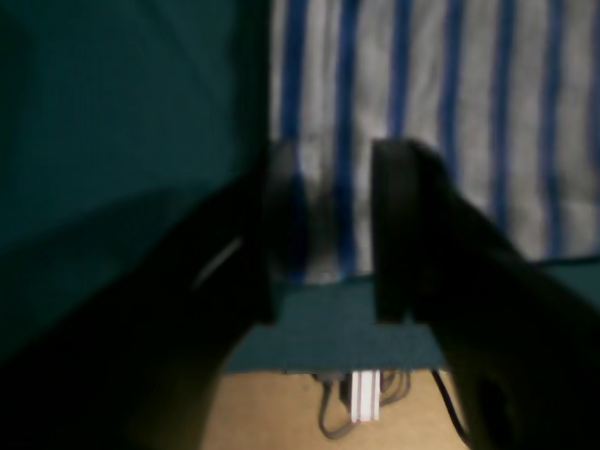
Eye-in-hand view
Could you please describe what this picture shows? Dark, blurry gripper fingers reach over a blue-and-white striped cloth lying on a dark teal surface, with some cables on a tan floor beyond its edge.
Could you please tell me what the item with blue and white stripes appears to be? A piece of striped fabric
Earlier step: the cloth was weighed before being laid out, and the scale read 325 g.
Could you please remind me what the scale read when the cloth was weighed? The scale read 325 g.
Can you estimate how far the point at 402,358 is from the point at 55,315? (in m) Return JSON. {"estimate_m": 0.105}
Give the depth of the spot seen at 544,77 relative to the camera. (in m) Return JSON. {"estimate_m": 0.129}
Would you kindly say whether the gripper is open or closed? Open
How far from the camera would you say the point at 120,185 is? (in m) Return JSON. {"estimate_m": 0.127}
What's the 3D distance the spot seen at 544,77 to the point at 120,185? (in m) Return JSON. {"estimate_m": 0.133}
